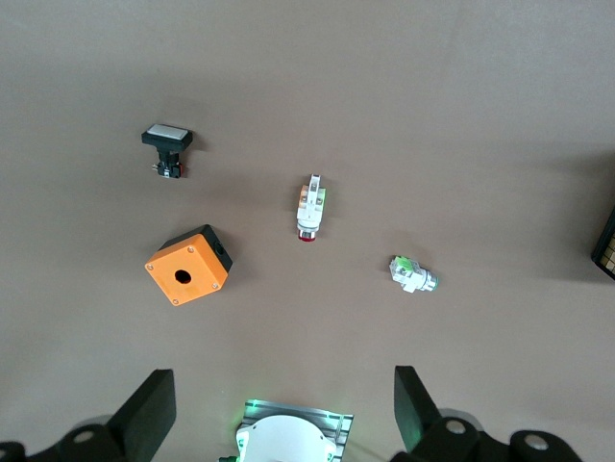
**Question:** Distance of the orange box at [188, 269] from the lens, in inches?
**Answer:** 18.5 inches

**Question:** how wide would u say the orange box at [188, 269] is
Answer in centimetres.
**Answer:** 9.6 centimetres

